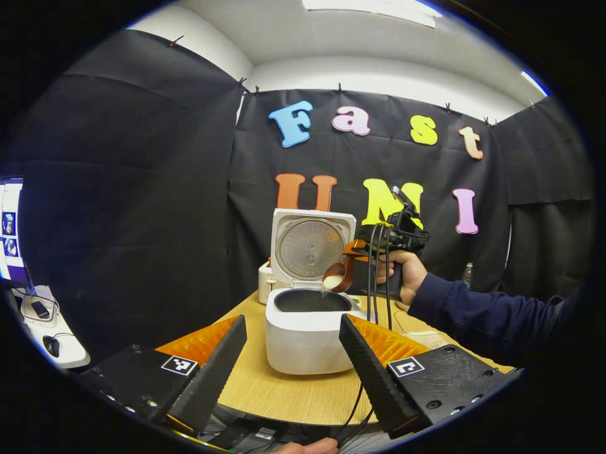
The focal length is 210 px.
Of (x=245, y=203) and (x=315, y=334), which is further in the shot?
(x=245, y=203)

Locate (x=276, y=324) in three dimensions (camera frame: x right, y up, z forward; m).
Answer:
(-0.046, -0.190, 0.307)

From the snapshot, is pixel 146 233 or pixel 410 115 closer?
pixel 146 233

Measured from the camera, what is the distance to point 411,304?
0.26 meters

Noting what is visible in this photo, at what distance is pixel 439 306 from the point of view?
22.9 cm

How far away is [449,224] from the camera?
907 millimetres

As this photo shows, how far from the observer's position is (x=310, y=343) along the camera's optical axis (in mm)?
295

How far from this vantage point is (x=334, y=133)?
1025 mm

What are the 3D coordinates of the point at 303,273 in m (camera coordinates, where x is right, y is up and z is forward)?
(0.001, -0.153, 0.563)

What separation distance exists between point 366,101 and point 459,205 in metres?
0.91

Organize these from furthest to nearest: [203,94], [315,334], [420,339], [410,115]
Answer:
[410,115]
[203,94]
[420,339]
[315,334]

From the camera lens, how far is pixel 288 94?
103.8 centimetres

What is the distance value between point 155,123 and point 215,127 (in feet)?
1.21

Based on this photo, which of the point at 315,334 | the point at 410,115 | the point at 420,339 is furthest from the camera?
the point at 410,115

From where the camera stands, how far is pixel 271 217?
3.398ft

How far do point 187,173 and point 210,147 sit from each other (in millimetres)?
214

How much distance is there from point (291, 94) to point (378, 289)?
1335 millimetres

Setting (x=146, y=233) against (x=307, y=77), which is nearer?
(x=146, y=233)

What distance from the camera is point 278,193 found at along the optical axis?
1045 mm

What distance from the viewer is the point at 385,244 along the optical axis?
11.65 inches

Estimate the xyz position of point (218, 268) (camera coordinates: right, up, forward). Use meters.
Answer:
(-0.447, -0.250, 0.972)

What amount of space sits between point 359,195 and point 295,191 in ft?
1.10

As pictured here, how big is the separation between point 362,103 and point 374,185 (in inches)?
24.39
